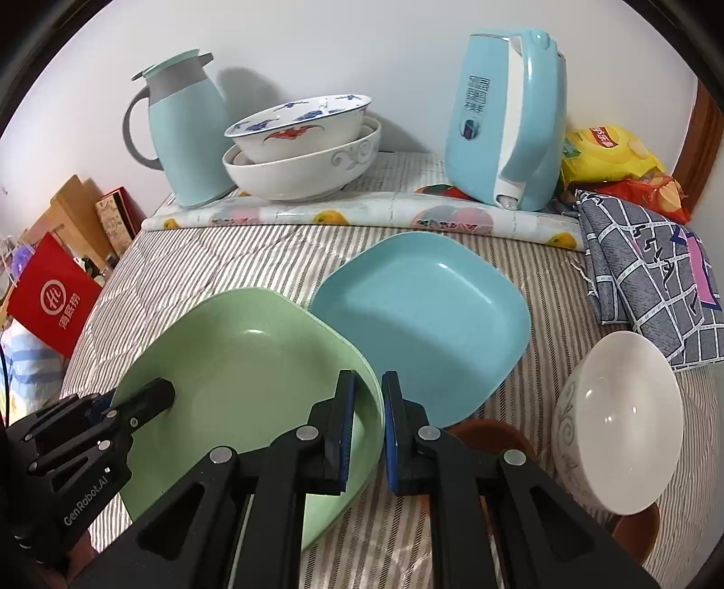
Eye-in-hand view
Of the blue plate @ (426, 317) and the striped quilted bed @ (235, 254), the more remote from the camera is the striped quilted bed.
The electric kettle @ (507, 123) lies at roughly 7.6in from the camera.
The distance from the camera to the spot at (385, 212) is 10.2in.
